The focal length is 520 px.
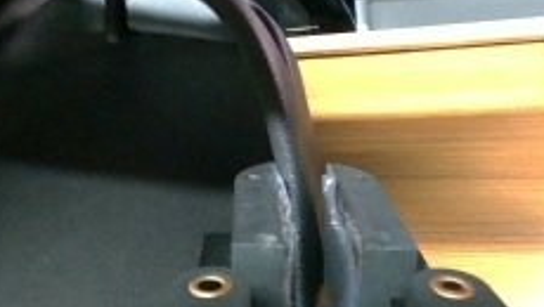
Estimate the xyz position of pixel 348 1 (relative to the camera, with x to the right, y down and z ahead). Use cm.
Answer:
(28.5, -56.8, 195.3)

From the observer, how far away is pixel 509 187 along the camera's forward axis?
0.165m

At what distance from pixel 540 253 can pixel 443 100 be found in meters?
0.090

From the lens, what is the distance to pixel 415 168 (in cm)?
18.1

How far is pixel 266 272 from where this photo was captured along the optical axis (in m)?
0.077

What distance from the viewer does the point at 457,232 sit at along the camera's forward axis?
15.3 centimetres

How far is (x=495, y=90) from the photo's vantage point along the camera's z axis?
0.702ft

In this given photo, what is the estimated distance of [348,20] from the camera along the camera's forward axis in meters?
2.031

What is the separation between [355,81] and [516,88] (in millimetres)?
68

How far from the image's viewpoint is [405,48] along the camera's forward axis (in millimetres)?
261

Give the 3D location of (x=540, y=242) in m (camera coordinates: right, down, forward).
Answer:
(0.074, 0.025, 0.144)

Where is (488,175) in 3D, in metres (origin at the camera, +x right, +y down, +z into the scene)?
(0.071, 0.008, 0.171)

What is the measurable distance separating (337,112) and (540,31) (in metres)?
0.107

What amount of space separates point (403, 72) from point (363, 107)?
0.111ft

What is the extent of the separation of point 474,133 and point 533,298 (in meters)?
0.077

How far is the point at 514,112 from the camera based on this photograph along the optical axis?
19.9cm

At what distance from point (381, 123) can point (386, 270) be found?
0.140m

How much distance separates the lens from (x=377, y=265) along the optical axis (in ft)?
0.244
